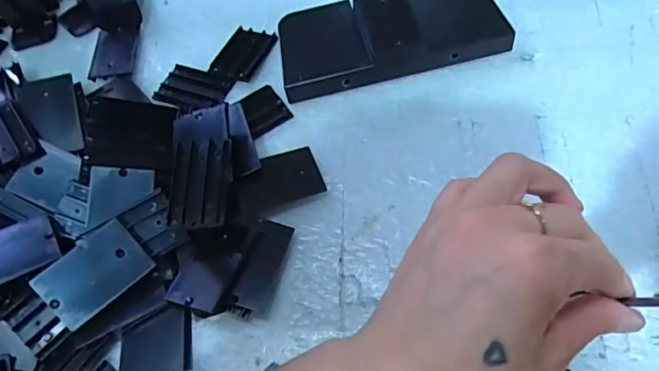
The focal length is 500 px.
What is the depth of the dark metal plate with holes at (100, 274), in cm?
27.9
